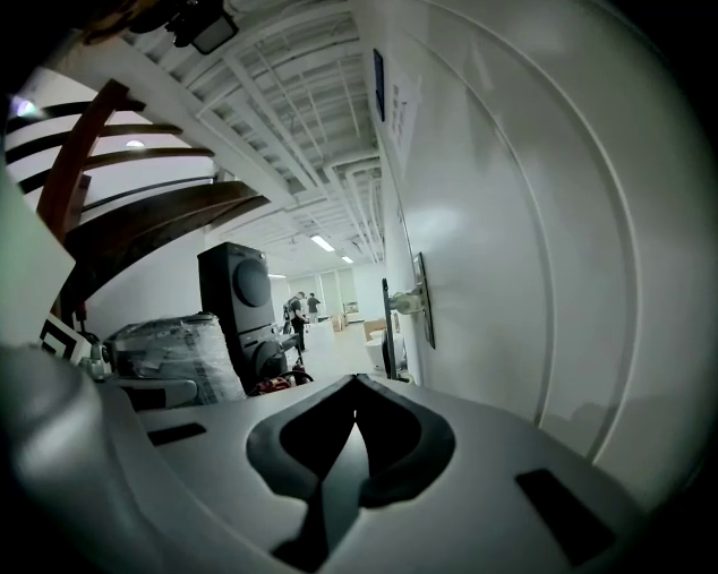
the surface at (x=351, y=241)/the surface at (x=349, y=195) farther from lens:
the surface at (x=351, y=241)
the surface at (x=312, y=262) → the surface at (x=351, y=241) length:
1.4m
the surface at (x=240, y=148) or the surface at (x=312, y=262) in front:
the surface at (x=240, y=148)
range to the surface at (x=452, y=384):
0.4m
